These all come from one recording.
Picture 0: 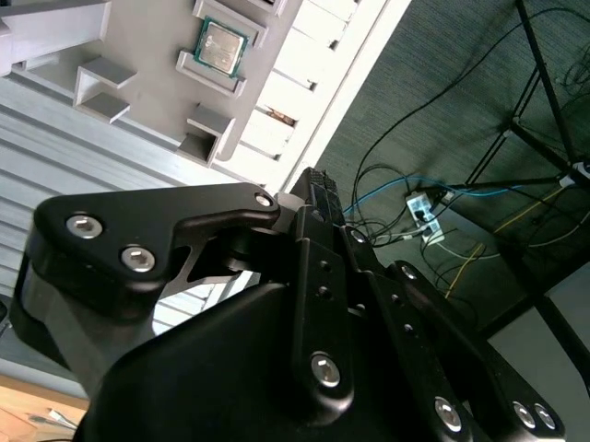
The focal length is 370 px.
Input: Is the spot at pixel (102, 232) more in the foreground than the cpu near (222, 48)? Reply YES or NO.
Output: YES.
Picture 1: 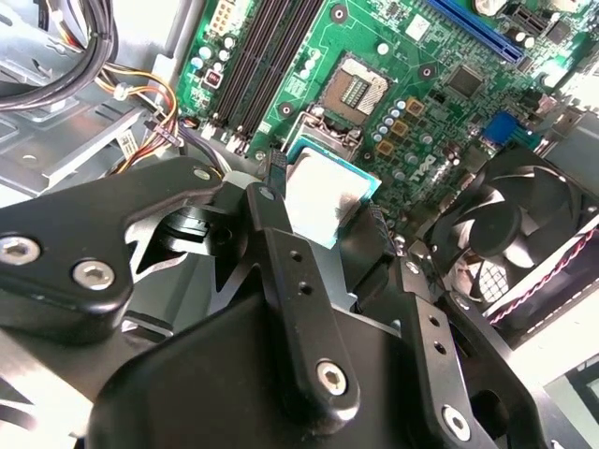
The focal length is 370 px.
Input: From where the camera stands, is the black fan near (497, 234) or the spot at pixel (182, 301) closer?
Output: The black fan near (497, 234).
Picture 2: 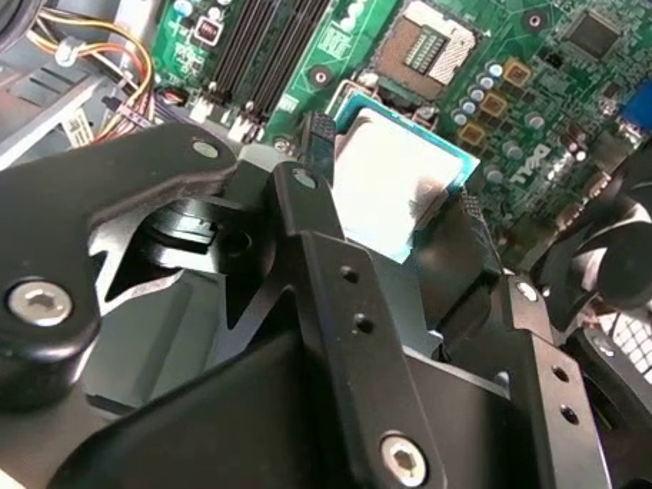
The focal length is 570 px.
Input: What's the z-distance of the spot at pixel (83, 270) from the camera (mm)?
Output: 73 millimetres.
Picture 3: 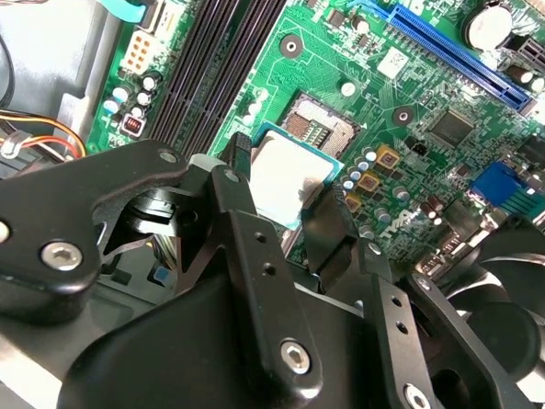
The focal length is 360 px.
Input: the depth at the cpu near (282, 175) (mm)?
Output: 148 millimetres.
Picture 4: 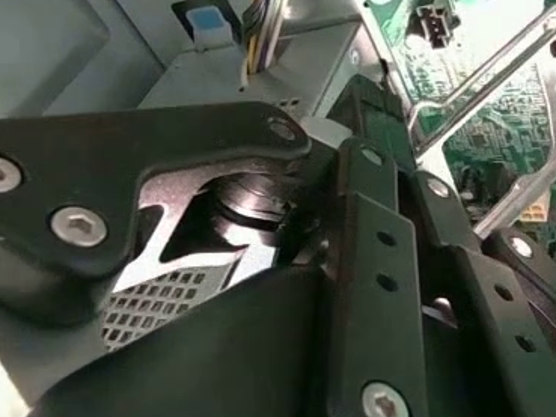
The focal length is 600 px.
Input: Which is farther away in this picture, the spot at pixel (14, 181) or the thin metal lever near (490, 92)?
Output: The thin metal lever near (490, 92).
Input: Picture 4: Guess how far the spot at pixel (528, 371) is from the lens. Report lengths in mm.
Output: 78 millimetres.
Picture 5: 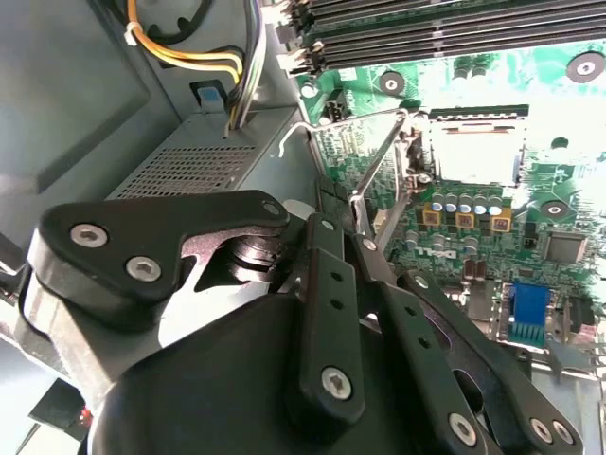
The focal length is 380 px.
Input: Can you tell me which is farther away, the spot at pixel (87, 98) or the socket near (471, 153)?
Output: The spot at pixel (87, 98).
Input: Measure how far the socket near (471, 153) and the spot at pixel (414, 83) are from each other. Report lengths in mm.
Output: 43 millimetres.
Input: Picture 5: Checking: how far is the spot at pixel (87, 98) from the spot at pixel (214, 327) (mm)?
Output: 189 millimetres.
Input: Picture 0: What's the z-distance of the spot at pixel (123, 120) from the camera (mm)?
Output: 364 millimetres.
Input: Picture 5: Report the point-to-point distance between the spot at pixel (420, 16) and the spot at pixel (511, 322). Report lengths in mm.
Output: 186 millimetres.
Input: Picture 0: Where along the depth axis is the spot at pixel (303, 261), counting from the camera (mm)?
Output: 92 millimetres.
